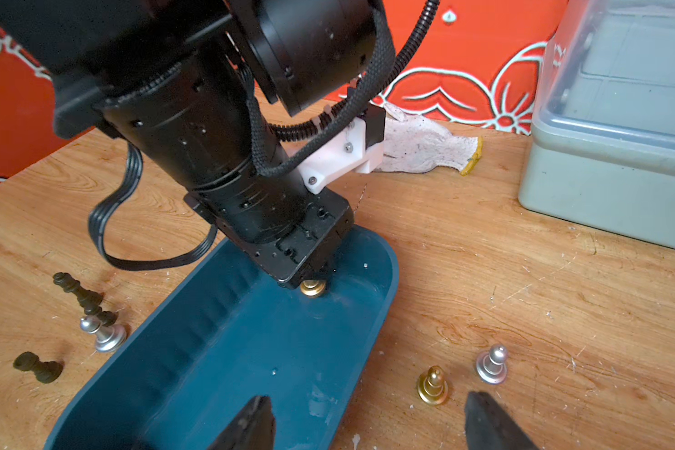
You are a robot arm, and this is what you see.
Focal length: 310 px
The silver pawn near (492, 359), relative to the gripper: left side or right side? Right, that's it.
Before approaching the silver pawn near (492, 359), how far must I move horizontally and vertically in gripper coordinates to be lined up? Go 9.3 centimetres to the right and 9.6 centimetres down.
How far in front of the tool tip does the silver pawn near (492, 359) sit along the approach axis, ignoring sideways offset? 10.9 centimetres in the pointing direction.
